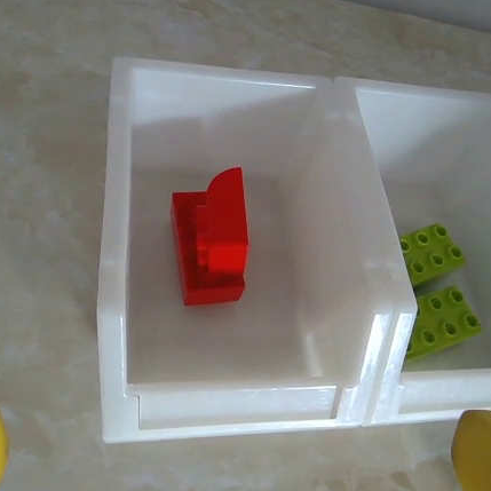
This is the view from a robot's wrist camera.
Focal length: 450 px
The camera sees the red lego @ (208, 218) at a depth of 22 cm.
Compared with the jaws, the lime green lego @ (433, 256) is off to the right.
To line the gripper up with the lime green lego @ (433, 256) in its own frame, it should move 12 cm right and 4 cm down.
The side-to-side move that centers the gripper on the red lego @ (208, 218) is 1 cm left.
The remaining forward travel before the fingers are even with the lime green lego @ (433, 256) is 18 cm.
